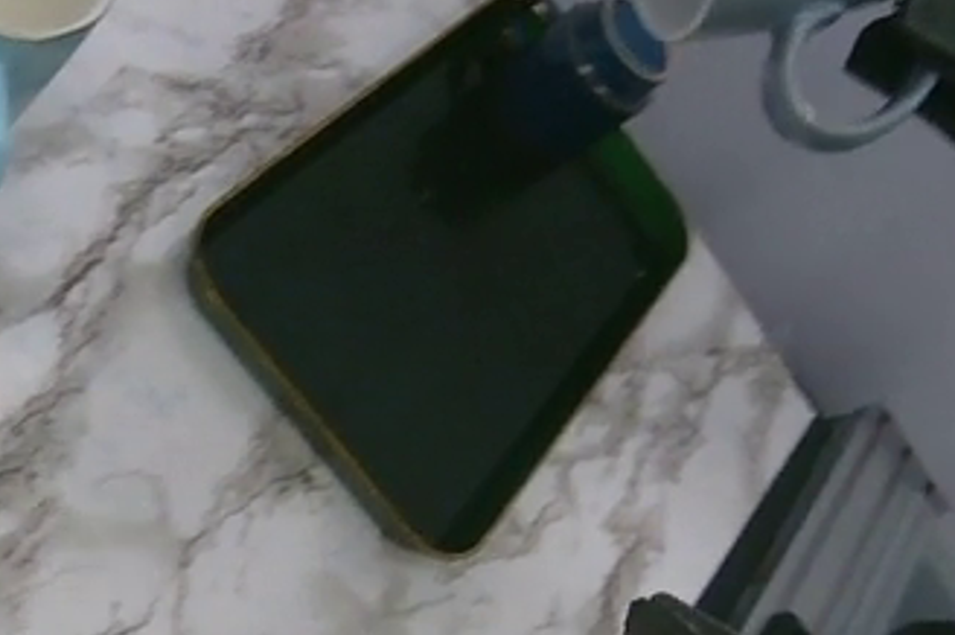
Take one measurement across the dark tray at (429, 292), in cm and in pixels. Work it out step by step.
Actual span ≈ 18.4 cm
Edges: (340, 114), (570, 415)
Apparent span = √((570 - 340)² + (415 - 114)²) = 379 px
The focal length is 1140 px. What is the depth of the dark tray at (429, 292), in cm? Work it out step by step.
Depth = focal length × actual span / apparent span = 1140 × 18.4 / 379 = 55.3 cm
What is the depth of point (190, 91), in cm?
49.9
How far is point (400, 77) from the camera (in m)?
0.566
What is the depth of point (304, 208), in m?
0.514
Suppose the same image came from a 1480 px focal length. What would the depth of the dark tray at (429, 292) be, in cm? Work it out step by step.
Depth = focal length × actual span / apparent span = 1480 × 18.4 / 379 = 71.9 cm
